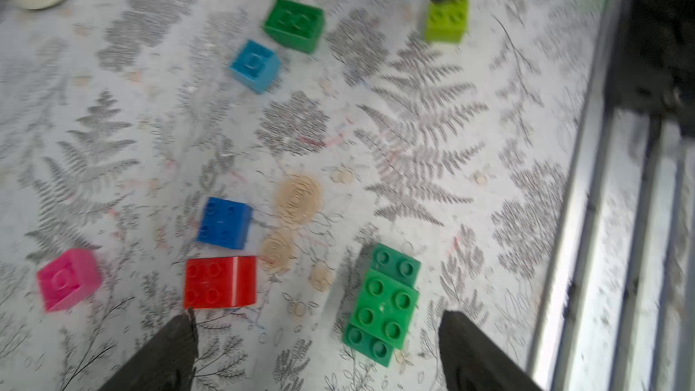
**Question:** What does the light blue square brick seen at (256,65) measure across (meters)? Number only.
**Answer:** 0.037

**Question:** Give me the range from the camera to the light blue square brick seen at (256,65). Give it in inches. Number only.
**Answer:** 10.6

